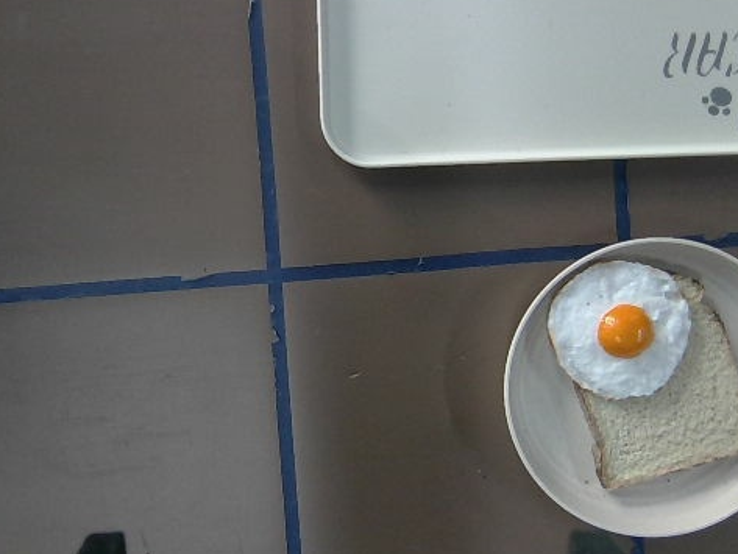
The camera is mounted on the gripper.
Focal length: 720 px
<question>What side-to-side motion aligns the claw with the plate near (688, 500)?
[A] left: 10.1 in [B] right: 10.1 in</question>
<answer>[B] right: 10.1 in</answer>
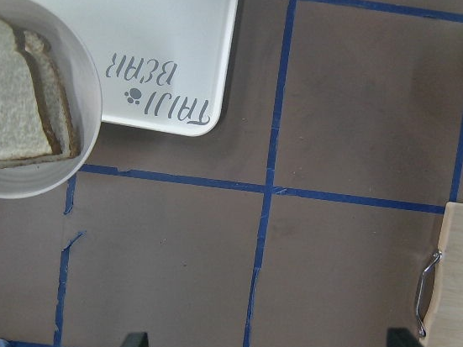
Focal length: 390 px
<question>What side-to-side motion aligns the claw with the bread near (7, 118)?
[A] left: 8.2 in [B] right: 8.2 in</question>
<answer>[A] left: 8.2 in</answer>
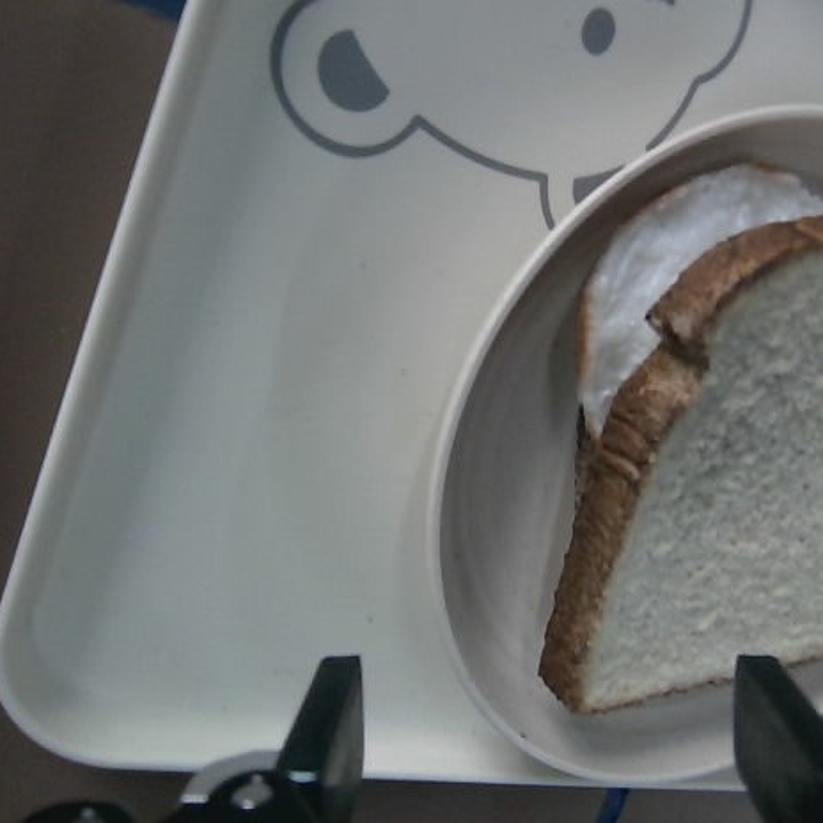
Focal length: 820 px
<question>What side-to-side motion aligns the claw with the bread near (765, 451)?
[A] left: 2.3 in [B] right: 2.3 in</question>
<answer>[B] right: 2.3 in</answer>
